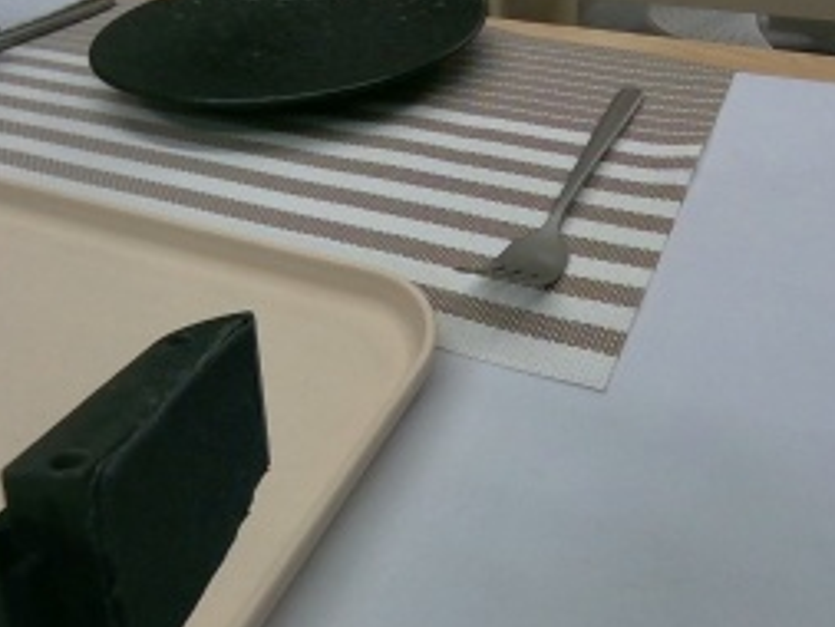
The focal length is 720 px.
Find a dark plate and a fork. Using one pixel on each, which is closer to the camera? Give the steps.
Dark plate: pixel (301, 34), depth ≈ 41.0 cm
Fork: pixel (529, 265), depth ≈ 24.8 cm
Compare the depths: 24.8 < 41.0
Closer: fork
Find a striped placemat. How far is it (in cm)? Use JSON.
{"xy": [397, 179], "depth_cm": 29.8}
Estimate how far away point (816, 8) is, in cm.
128.5
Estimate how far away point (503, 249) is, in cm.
25.9
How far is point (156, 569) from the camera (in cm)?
6.8
